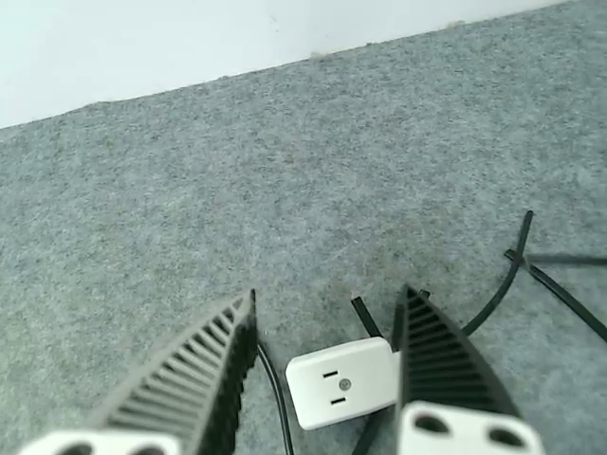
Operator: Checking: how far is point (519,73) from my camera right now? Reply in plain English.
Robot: Along the camera's viewing axis, point (519,73) is 0.324 m out.
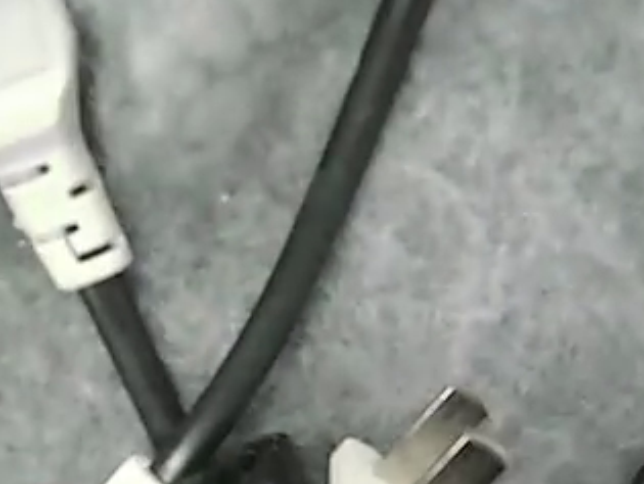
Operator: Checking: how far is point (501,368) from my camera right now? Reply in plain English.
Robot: Along the camera's viewing axis, point (501,368) is 0.113 m out.
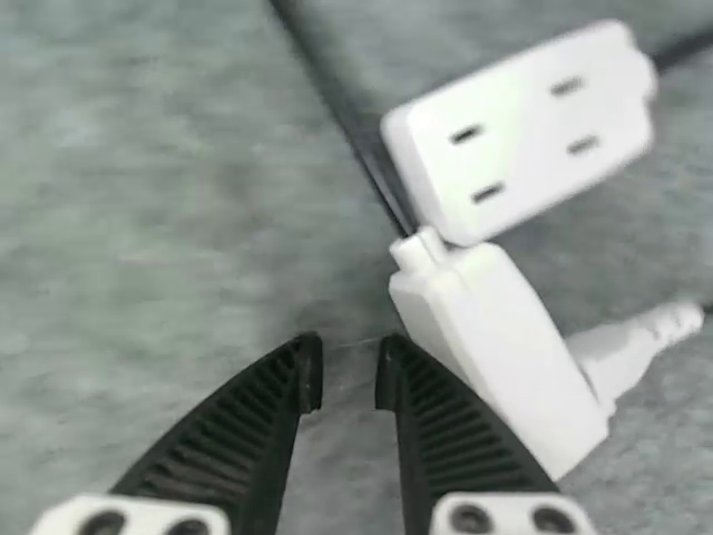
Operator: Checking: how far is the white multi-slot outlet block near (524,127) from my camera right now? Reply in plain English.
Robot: Along the camera's viewing axis, the white multi-slot outlet block near (524,127) is 0.110 m out.
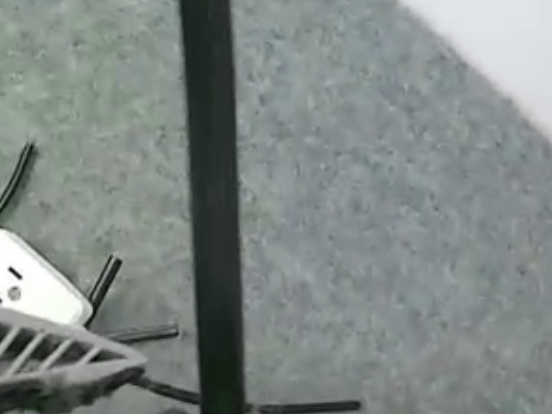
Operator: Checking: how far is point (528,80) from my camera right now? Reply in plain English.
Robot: Along the camera's viewing axis, point (528,80) is 0.454 m out.
